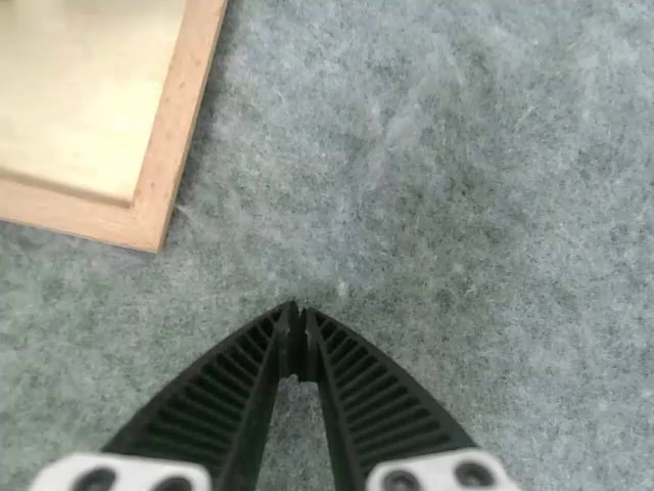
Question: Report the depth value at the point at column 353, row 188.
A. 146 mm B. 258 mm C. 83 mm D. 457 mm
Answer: A

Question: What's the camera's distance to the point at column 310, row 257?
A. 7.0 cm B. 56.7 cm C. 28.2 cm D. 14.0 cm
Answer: D

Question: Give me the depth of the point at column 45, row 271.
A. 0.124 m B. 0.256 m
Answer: A

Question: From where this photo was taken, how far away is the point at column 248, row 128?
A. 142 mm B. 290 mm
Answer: A

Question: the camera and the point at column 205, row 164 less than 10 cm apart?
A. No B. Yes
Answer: A

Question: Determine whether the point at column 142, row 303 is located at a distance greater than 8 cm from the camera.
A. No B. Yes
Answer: B

